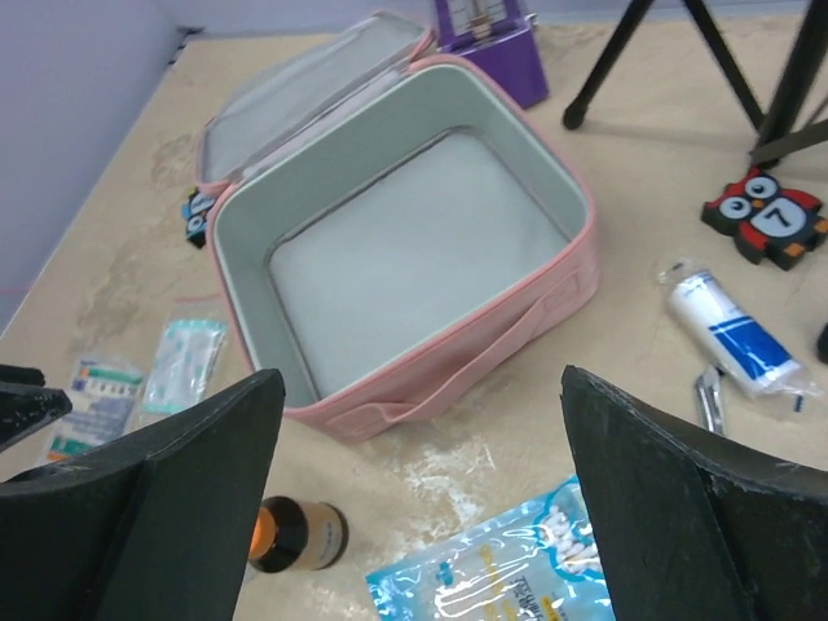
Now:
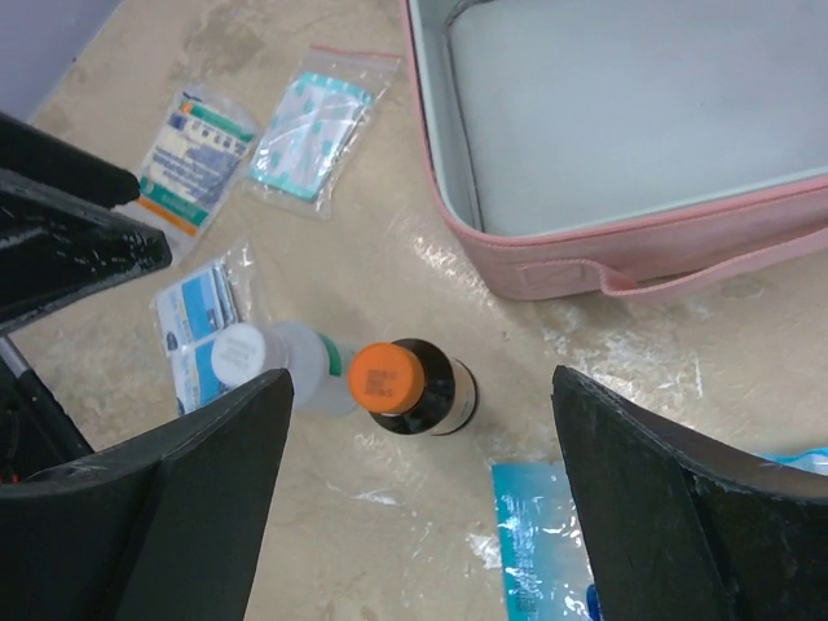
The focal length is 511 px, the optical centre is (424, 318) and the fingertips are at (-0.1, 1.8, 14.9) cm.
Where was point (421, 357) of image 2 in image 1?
[273, 511]
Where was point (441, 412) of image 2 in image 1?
[300, 545]
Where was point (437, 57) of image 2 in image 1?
[262, 286]
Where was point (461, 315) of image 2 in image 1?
[322, 466]
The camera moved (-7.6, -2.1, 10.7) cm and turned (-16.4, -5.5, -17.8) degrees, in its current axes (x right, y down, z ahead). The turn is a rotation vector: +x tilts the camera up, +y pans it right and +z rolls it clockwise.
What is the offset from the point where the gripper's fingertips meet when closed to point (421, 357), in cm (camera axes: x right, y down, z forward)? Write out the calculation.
In image 1: (273, 511)
Lens distortion: small
With the camera's turn undone = (273, 511) rotated by (16.4, 5.5, 17.8) degrees = (305, 313)
Parallax in x = 305 - 421 = -116 px
Pixels from centre = 305 - 424 = -119 px
Depth = (focal length * move right - pixels from centre * move ahead) / parallax = (511 * (-7.6) - (-119) * 10.7) / (-116) = (-3883.6 - (-1273.3)) / (-116) = -2610.3 / (-116) = 22.5 cm
Right of the camera = (x - centre x) * depth / focal length = (421 - 424) * 22.5 / 511 = -0.1 cm
Down from the camera = (y - centre y) * depth / focal length = (357 - 318) * 22.5 / 511 = 1.7 cm
From the fingertips = (right, down, depth) - fingertips = (-0.1, 1.7, 22.5) - (-0.1, 1.8, 14.9) = (0.0, -0.1, 7.6) cm
If I closed now, would that point be between the fingertips? no
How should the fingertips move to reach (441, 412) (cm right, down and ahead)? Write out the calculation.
In image 1: (300, 545)
Lens distortion: small
With the camera's turn undone = (300, 545) rotated by (16.4, 5.5, 17.8) degrees = (321, 349)
Parallax in x = 321 - 441 = -120 px
Pixels from centre = 321 - 424 = -103 px
Depth = (focal length * move right - pixels from centre * move ahead) / parallax = (511 * (-7.6) - (-103) * 10.7) / (-120) = (-3883.6 - (-1102.1)) / (-120) = -2781.5 / (-120) = 23.2 cm
Right of the camera = (x - centre x) * depth / focal length = (441 - 424) * 23.2 / 511 = 0.8 cm
Down from the camera = (y - centre y) * depth / focal length = (412 - 318) * 23.2 / 511 = 4.3 cm
From the fingertips = (right, down, depth) - fingertips = (0.8, 4.3, 23.2) - (-0.1, 1.8, 14.9) = (0.9, 2.5, 8.3) cm
If I closed now, would that point be between the fingertips? no
